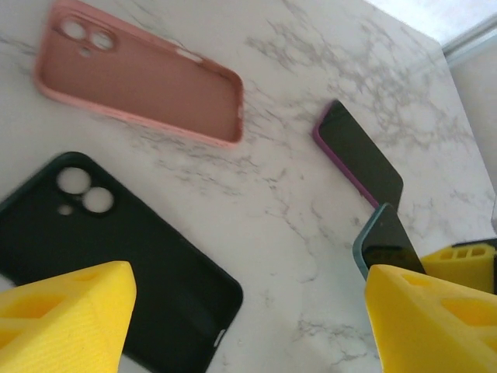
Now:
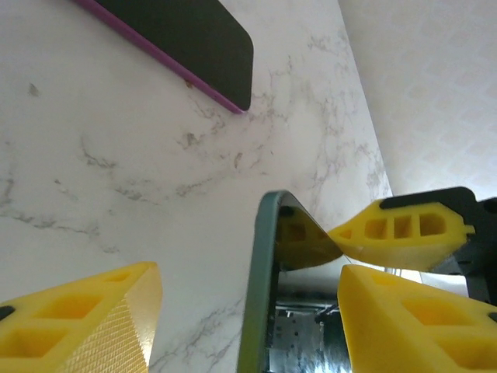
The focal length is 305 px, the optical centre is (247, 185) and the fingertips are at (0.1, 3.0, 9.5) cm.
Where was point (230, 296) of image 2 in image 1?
[361, 325]
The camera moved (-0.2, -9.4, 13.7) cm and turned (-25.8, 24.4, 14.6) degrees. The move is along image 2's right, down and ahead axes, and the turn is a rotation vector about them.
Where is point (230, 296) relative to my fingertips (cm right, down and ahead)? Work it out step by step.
In image 1: (361, 325)
Lens distortion: small
Without the rotation = (361, 325) rotated by (25.8, -24.4, -14.6) degrees = (233, 162)
Shift in y = 162 − 296 = -134 px
Pixels from centre = 162 − 185 = -23 px
Depth = (focal length × move down − pixels from centre × move ahead) / shift = (305 × (-9.4) − (-23) × 13.7) / (-134) = (-2867 − (-315.1)) / (-134) = -2551.9 / (-134) = 19.0 cm
Right of the camera = (x − centre x) × depth / focal length = (230 − 247) × 19.0 / 305 = -1.1 cm
Down from the camera = (y − centre y) × depth / focal length = (296 − 185) × 19.0 / 305 = 6.9 cm
From the fingertips = (right, down, depth) − fingertips = (-1.1, 6.9, 19.0) − (0.1, 3.0, 9.5) = (-1.2, 3.9, 9.5) cm
Between the fingers? no
